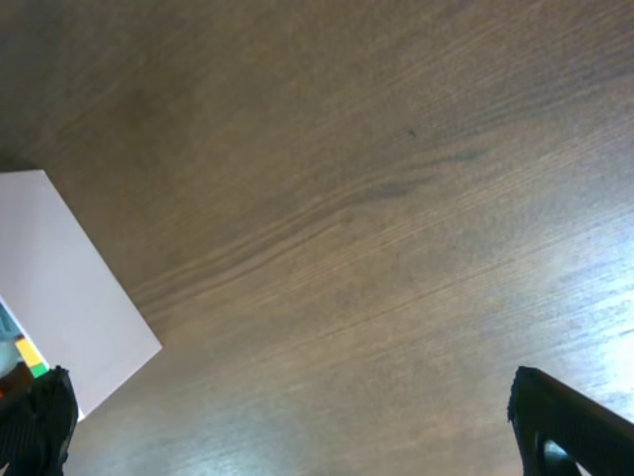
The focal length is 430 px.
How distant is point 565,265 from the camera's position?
0.976ft

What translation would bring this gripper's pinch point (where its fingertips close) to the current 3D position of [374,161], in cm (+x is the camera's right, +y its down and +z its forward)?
(4.7, -8.7, 20.8)

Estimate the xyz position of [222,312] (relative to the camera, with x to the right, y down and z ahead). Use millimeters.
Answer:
(-78, 61, 347)

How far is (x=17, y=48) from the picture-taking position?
32.8cm

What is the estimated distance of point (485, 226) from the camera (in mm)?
300

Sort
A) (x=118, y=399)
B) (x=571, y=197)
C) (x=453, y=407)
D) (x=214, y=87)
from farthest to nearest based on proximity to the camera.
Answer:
(x=118, y=399) → (x=453, y=407) → (x=214, y=87) → (x=571, y=197)

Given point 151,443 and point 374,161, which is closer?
point 374,161

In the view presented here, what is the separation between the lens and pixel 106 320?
0.32 meters

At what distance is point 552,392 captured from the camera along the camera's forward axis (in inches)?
3.32

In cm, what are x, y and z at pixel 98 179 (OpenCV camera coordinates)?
(-18.1, -4.9, 34.0)

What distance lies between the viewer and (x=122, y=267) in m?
0.35

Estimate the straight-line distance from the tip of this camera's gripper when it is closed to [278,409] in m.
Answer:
0.29

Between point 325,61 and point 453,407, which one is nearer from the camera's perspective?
point 325,61

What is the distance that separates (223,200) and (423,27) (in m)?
0.18

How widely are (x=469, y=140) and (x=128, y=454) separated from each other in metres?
0.41

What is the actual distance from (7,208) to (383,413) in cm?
32.5

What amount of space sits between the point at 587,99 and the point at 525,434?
0.829 feet

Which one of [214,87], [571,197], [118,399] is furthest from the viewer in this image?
[118,399]

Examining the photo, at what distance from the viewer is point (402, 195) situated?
30.5 cm

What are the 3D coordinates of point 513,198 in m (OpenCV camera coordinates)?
(0.129, -0.026, 0.294)

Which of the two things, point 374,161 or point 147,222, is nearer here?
point 374,161

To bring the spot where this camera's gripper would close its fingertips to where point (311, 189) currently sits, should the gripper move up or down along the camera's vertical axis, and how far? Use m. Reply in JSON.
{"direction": "up", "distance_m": 0.070}

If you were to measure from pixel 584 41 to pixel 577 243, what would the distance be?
0.12m

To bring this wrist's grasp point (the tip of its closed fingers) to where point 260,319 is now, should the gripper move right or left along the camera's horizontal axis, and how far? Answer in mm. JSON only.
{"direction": "left", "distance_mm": 38}

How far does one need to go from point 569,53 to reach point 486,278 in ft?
0.49

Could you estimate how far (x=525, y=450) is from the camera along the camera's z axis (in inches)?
3.66

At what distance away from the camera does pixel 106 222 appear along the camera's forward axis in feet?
1.14
